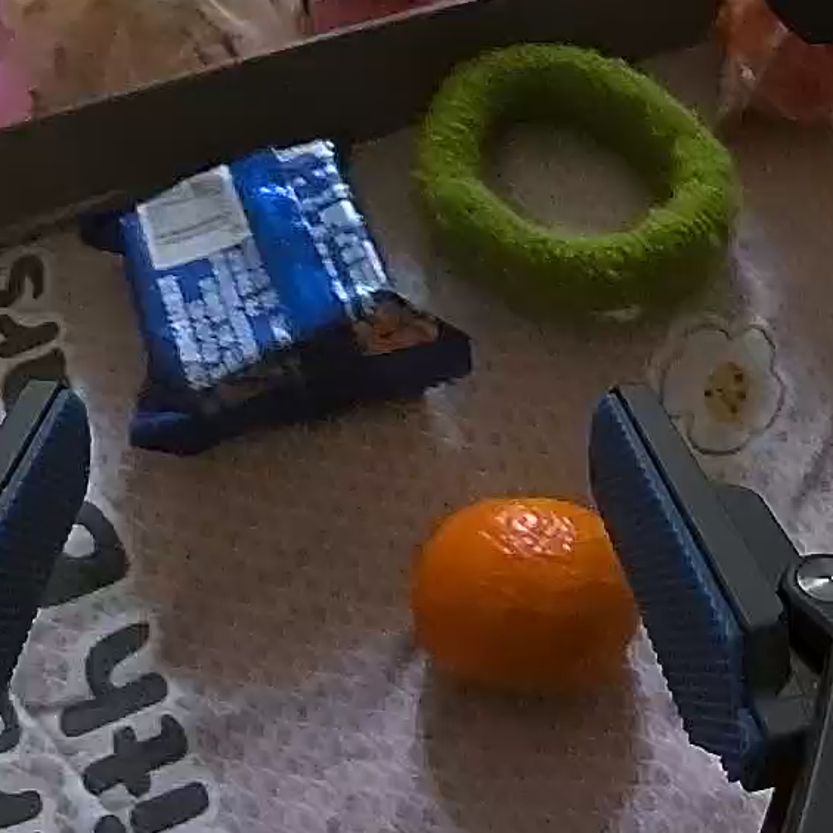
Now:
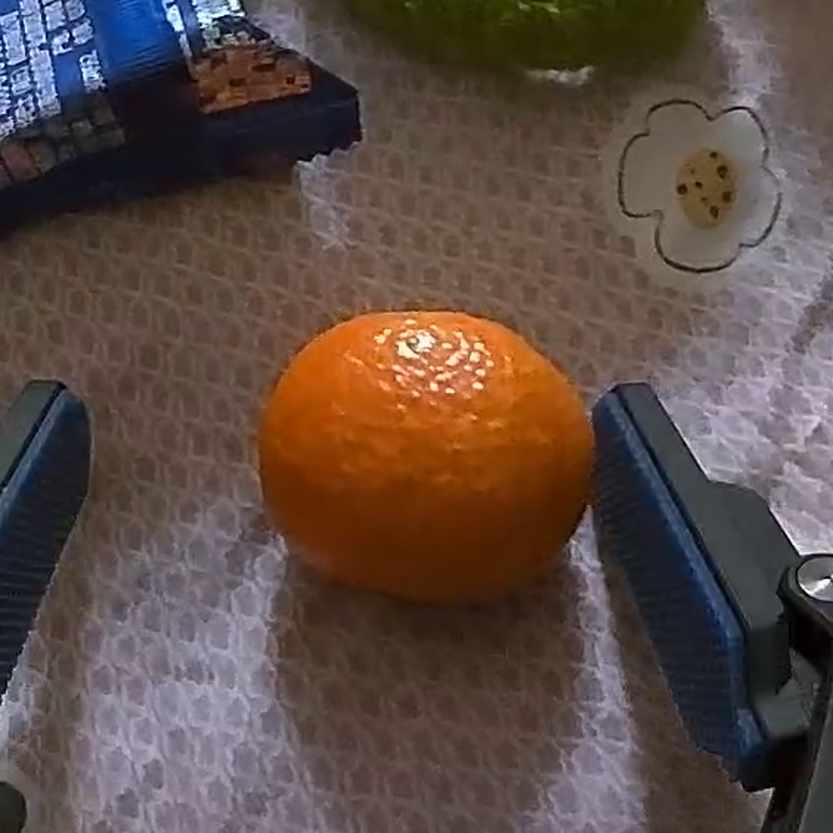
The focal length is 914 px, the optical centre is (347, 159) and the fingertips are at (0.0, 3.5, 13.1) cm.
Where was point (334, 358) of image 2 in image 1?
[465, 532]
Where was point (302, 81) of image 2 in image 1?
[431, 333]
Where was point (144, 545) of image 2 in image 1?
[320, 667]
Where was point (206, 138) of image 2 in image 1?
[362, 374]
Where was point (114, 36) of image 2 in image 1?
[295, 303]
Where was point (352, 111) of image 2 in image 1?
[465, 350]
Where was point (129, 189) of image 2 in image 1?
[302, 411]
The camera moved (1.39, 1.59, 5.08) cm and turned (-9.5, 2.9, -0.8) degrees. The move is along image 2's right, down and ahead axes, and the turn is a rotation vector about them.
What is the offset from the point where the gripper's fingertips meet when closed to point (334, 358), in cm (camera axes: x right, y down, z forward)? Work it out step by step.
Same point in image 1: (465, 532)
Lens distortion: too large to triangulate
Estimated depth ≈ 10.7 cm
Right of the camera = (x − centre x) × depth / focal length = (334 − 347) × 10.7 / 914 = -0.2 cm
Down from the camera = (y − centre y) × depth / focal length = (358 − 159) × 10.7 / 914 = 2.3 cm
Offset = (right, down, depth) − fingertips = (-0.2, 2.3, 10.7) − (0.0, 3.5, 13.1) = (-0.2, -1.2, -2.4) cm
Is that point where the fingertips would close? maybe
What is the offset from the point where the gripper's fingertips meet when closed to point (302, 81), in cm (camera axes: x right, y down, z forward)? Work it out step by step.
Same point in image 1: (431, 333)
Lens distortion: small
Corrected for the turn = (431, 333) rotated by (9.5, -2.9, 0.8) degrees = (382, 180)
Parallax in y = 180 − 81 = 99 px
Pixels from centre = 180 − 159 = 21 px
Depth = (focal length × move down − pixels from centre × move ahead) / parallax = (914 × 1.59 − 21 × 5.08) / 99 = (1453.26 − 106.68) / 99 = 1346.58 / 99 = 13.6 cm
Right of the camera = (x − centre x) × depth / focal length = (302 − 347) × 13.6 / 914 = -0.7 cm
Down from the camera = (y − centre y) × depth / focal length = (81 − 159) × 13.6 / 914 = -1.2 cm
Offset = (right, down, depth) − fingertips = (-0.7, -1.2, 13.6) − (0.0, 3.5, 13.1) = (-0.7, -4.7, 0.5) cm
Is that point where the fingertips would close? no
